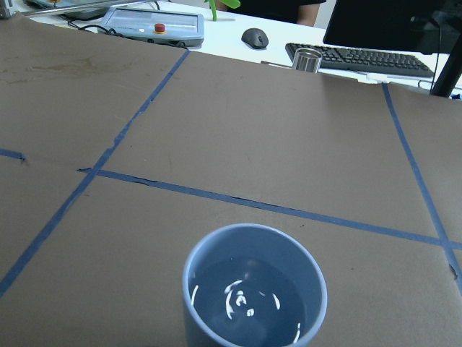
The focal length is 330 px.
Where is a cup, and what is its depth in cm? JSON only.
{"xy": [255, 290], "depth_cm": 22.7}
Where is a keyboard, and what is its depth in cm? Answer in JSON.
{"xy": [355, 59], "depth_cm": 99.9}
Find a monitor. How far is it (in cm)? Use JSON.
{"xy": [426, 27], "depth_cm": 71.1}
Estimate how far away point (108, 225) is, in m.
0.327
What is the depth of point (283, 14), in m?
1.386
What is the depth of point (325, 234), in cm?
35.3
